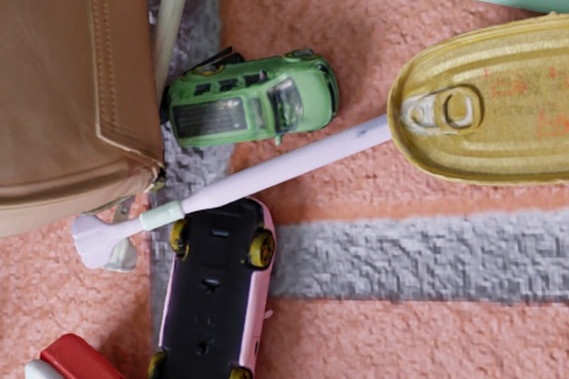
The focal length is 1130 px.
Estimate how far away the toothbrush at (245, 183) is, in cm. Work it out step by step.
Edges: (74, 243), (390, 139)
True size across the view ≈ 17.2 cm
Size in the image = √((390 − 74)² + (243 − 139)²) = 333 px
Depth = focal length × true size / size in the image = 1130 × 17.2 / 333 = 58.4 cm
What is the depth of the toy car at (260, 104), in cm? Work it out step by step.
Edges: (162, 104), (338, 87)
True size across the view ≈ 9.2 cm
Size in the image = √((338 − 162)² + (104 − 87)²) = 177 px
Depth = focal length × true size / size in the image = 1130 × 9.2 / 177 = 58.7 cm
